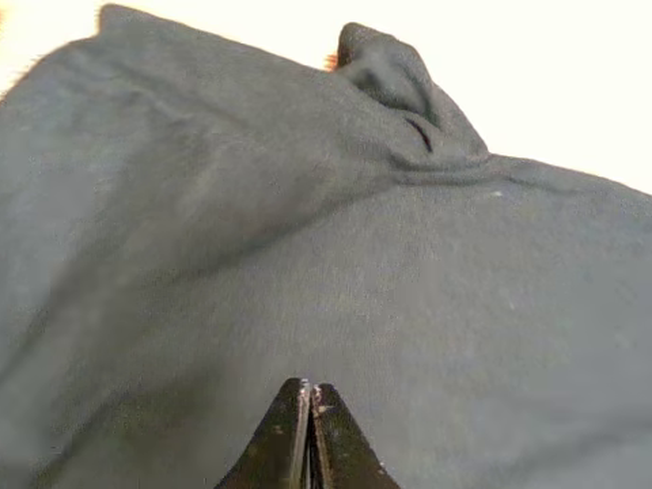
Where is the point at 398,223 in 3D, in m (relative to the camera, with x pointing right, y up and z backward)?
(0.035, 0.010, -0.214)

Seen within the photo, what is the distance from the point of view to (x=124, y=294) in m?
0.190

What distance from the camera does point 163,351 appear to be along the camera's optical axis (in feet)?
0.618

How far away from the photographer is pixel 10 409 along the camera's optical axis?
0.575ft

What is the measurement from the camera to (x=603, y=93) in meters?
0.246

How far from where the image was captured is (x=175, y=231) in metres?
0.198

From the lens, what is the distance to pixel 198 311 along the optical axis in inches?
7.61

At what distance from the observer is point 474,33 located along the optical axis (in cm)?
24.2

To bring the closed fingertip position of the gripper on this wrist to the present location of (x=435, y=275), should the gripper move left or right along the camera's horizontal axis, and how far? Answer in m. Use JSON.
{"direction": "right", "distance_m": 0.056}

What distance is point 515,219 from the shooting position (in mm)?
223

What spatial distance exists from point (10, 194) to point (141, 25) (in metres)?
0.102

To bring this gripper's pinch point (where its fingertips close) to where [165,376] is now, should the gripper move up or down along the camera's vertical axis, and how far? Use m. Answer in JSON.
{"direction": "down", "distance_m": 0.023}

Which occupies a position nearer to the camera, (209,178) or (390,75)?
(209,178)

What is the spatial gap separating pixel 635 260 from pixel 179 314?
8.91 inches

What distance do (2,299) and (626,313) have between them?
0.956ft

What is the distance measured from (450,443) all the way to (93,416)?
0.155 meters

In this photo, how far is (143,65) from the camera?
0.210 metres

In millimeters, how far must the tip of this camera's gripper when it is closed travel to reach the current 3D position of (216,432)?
110

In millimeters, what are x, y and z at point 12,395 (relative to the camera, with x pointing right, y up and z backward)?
(-130, -63, -176)

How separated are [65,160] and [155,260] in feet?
0.203

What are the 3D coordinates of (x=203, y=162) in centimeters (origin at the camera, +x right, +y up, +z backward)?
(-5.8, 3.9, -20.6)

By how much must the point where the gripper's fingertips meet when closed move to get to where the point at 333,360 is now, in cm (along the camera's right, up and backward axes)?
(0.7, -1.8, -10.3)

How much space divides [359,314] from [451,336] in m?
0.045

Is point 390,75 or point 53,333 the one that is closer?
point 53,333
